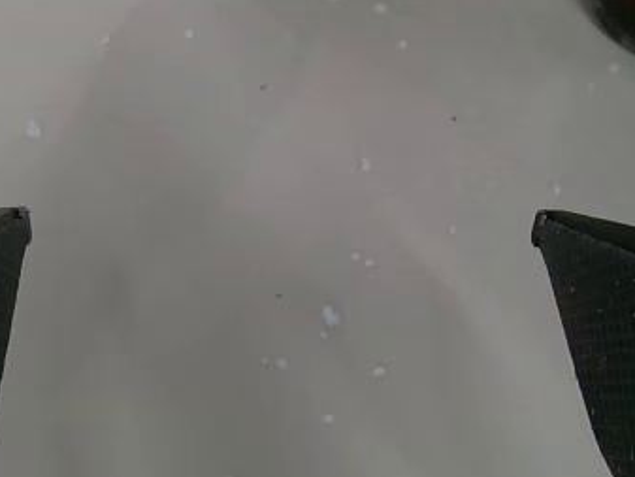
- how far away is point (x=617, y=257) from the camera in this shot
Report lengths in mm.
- 90 millimeters
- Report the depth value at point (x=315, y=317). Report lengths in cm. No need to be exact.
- 19 centimeters
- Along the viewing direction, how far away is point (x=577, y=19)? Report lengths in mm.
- 241 millimeters
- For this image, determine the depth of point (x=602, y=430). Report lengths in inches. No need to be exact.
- 4 inches
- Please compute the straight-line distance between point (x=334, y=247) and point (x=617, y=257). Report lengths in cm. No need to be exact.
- 11 centimeters
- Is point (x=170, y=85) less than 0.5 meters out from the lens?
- yep
